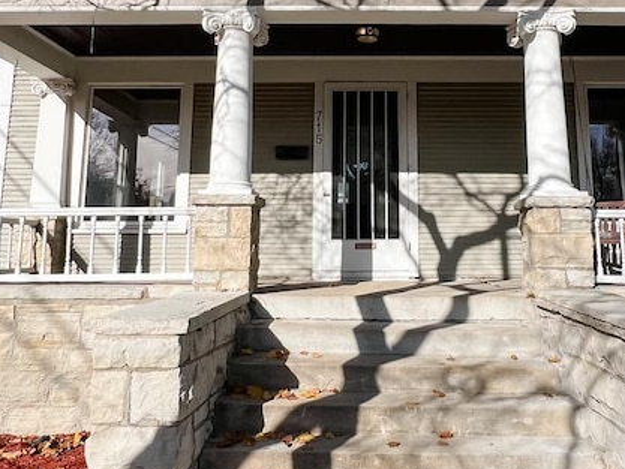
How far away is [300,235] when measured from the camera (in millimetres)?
8031

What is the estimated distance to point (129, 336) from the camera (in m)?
3.51

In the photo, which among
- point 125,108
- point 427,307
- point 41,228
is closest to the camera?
point 427,307

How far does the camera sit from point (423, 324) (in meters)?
5.23

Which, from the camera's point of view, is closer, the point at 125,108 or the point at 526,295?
the point at 526,295

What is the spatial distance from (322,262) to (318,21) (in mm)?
2941

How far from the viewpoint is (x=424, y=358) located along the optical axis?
479 cm

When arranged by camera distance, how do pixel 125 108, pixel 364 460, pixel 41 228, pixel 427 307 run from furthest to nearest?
pixel 125 108 > pixel 41 228 > pixel 427 307 > pixel 364 460

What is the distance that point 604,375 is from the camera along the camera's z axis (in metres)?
3.78

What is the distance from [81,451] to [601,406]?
3662 millimetres

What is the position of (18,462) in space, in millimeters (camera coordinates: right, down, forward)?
(-2055, 1569, 5043)

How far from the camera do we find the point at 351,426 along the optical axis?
13.8 ft

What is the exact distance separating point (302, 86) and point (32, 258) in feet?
11.9

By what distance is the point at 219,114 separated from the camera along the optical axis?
18.7 ft

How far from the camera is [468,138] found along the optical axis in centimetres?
793

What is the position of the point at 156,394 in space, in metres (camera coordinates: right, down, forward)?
(-0.77, 0.78, 3.49)

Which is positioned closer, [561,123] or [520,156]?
[561,123]

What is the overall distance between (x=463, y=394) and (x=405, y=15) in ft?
11.4

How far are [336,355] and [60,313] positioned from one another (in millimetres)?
2433

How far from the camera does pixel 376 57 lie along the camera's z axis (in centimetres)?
774

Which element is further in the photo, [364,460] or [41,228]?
[41,228]

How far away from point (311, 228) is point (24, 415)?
142 inches

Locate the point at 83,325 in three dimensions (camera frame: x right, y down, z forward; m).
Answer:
(-1.87, 0.71, 5.70)
